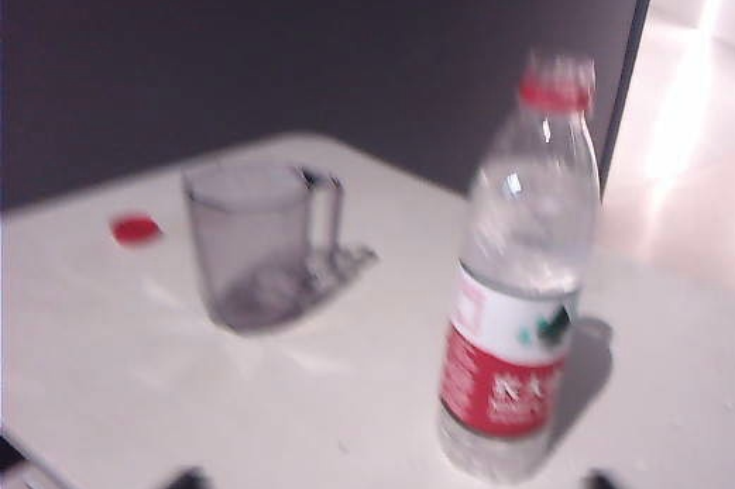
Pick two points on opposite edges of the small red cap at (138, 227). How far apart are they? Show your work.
True size ≈ 3.6 cm
Edge pixels: (113, 236), (154, 222)
Apparent size = sqrt((154 - 113)^2 + (236 - 222)^2) = 43 px
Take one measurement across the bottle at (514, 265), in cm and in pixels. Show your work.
True size ≈ 5.8 cm
Edge pixels: (460, 256), (581, 277)
Apparent size = sqrt((581 - 460)^2 + (277 - 256)^2) = 123 px
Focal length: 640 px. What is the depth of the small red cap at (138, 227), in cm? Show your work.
Distance = focal length * true size / apparent size = 640 * 3.6 / 43 = 53.6 cm
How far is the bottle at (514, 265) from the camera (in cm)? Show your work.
Distance = focal length * true size / apparent size = 640 * 5.8 / 123 = 30.2 cm
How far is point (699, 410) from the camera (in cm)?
43.1
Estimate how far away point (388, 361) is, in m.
0.443
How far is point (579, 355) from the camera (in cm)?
47.3
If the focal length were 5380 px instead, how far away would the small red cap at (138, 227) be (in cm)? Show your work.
Distance = focal length * true size / apparent size = 5380 * 3.6 / 43 = 450.4 cm
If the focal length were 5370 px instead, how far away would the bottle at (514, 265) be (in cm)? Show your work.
Distance = focal length * true size / apparent size = 5370 * 5.8 / 123 = 253.2 cm
